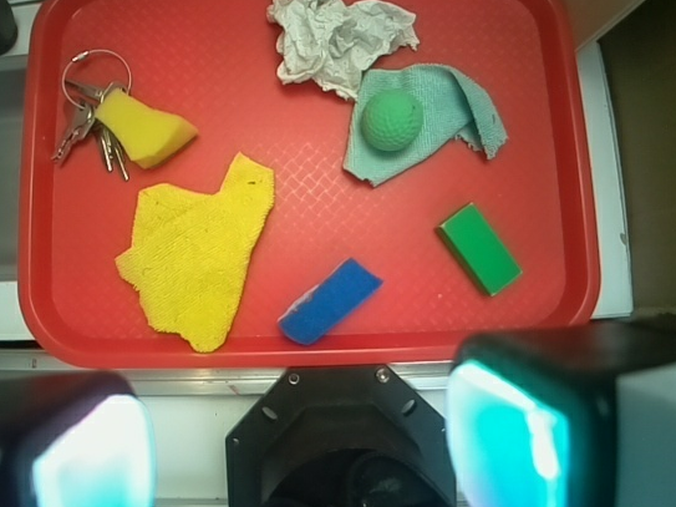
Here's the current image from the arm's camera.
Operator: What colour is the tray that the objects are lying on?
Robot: Red
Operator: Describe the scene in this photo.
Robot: A tray seen from above holds a bunch of keys on a ring, a sponge-like piece, two cloths, a ball, a crumpled piece of paper or tissue and two small blocks. The ball rests on one of the cloths. Parts of a gripper show along the bottom edge, with glowing pale blue-green areas on both sides.
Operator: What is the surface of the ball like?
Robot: It is covered in small dimples or bumps.
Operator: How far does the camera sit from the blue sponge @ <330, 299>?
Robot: roughly 279mm
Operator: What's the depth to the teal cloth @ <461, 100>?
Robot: roughly 292mm
